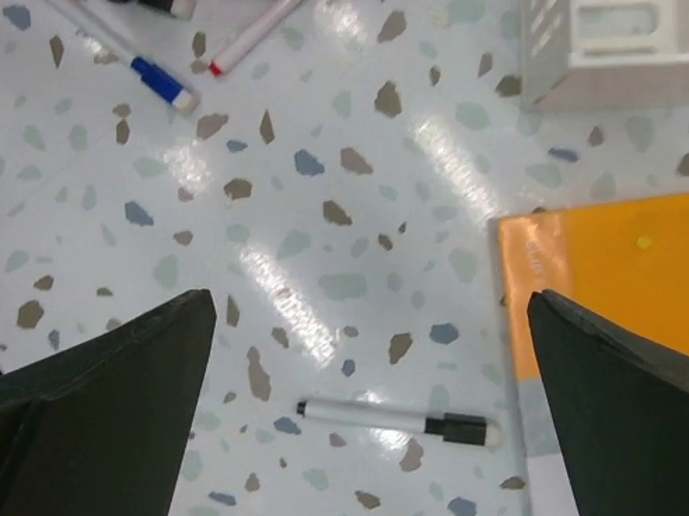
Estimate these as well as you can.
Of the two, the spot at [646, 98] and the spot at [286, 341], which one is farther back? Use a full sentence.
Of the spot at [646, 98] and the spot at [286, 341], the one sitting further away is the spot at [286, 341].
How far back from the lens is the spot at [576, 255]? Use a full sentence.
In this image, the depth of the spot at [576, 255] is roughly 28.2cm.
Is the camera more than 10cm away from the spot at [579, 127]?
Yes
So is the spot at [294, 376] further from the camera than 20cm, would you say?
Yes
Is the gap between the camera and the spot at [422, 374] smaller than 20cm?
No
